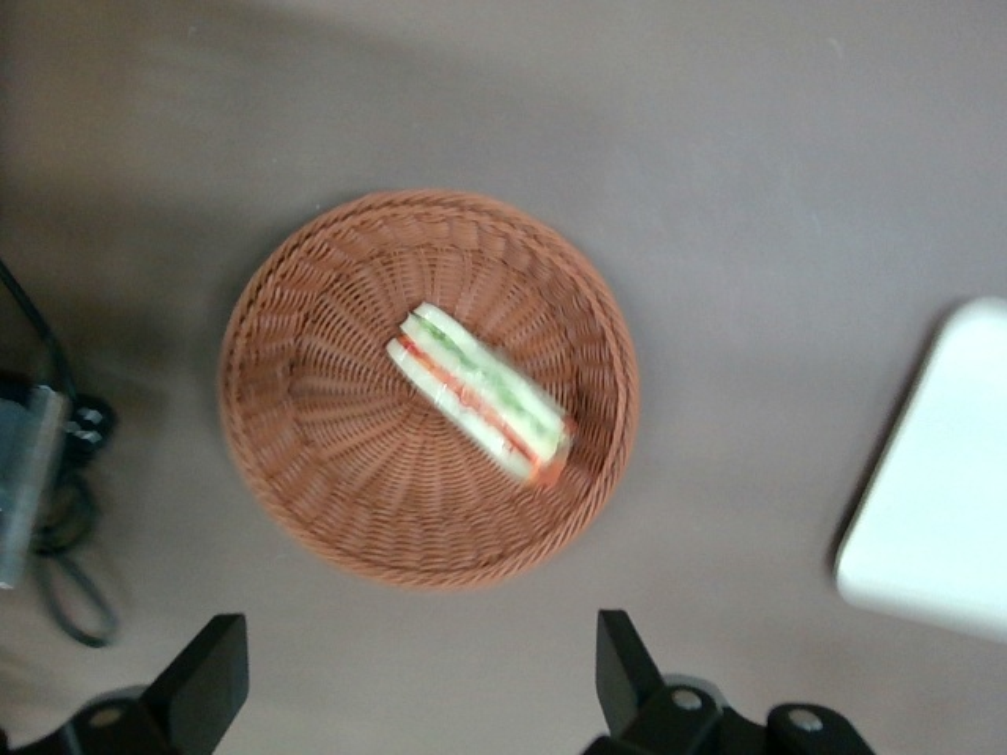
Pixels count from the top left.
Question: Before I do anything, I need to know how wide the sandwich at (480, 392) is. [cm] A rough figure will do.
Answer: approximately 5 cm

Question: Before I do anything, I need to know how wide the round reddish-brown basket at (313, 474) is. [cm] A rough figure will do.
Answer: approximately 29 cm

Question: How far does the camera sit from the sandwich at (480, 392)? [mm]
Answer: approximately 395 mm

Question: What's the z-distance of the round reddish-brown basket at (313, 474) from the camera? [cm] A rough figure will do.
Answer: approximately 48 cm

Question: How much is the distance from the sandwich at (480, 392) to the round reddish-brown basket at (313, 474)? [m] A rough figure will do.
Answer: approximately 0.17 m

